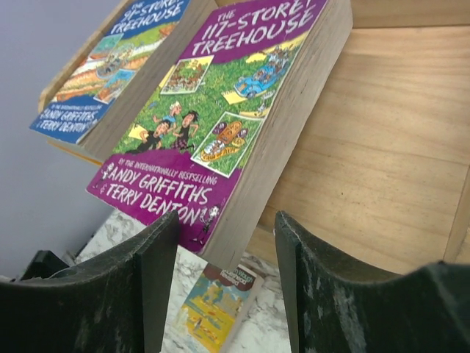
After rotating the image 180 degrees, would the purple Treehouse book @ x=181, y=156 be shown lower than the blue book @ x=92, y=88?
no
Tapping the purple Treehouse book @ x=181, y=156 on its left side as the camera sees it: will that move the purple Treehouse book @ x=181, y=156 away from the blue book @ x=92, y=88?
yes
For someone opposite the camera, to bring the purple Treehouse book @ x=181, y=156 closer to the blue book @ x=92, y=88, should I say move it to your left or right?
right
